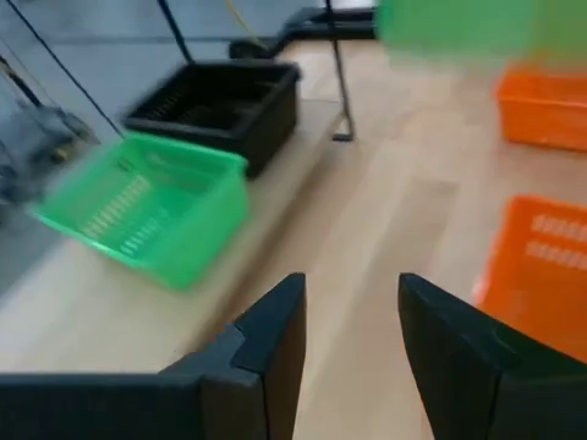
camera to point (x=555, y=242) distance pls
Say it as you would aloud.
Twenty-seven centimetres.
How far from the camera would you say point (x=402, y=165) is? Say it as you would aloud.
Forty-one centimetres.
camera to point (x=258, y=131) distance pls
Say it as you would aloud.
Thirty-five centimetres.
